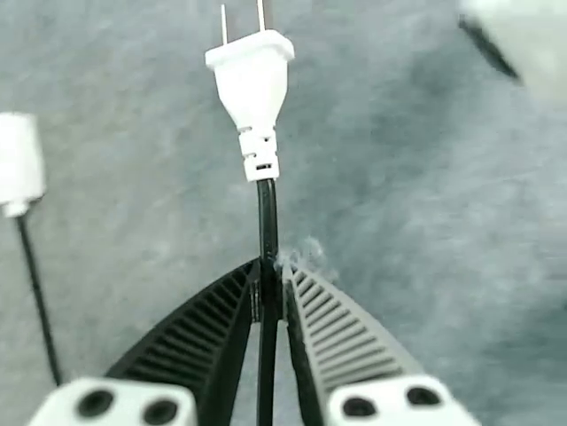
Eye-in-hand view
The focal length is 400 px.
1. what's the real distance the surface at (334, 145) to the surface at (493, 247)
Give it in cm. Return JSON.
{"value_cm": 9.6}
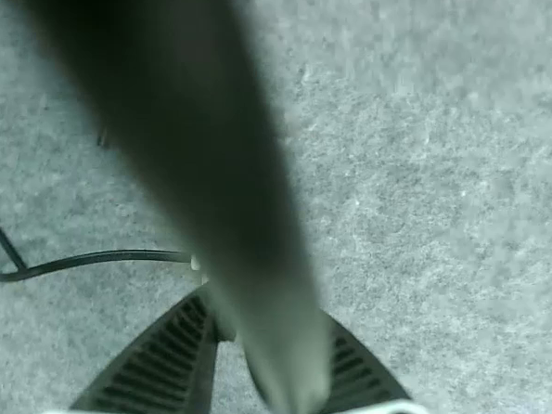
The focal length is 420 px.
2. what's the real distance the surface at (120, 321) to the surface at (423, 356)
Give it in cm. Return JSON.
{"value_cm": 16.3}
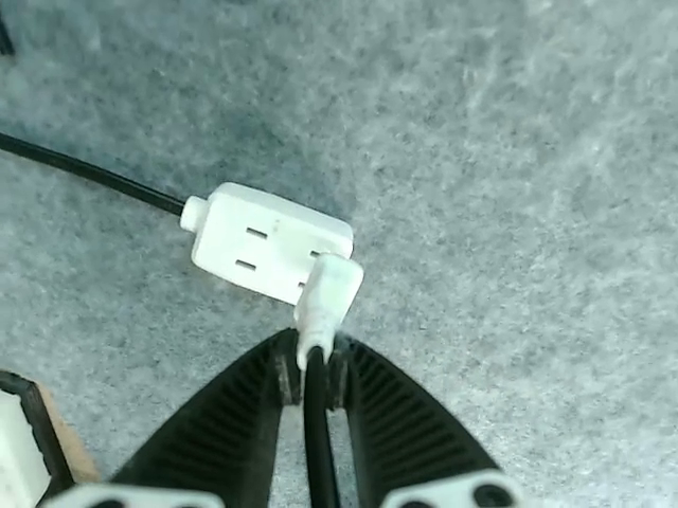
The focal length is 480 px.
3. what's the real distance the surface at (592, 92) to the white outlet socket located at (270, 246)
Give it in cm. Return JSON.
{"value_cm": 11.4}
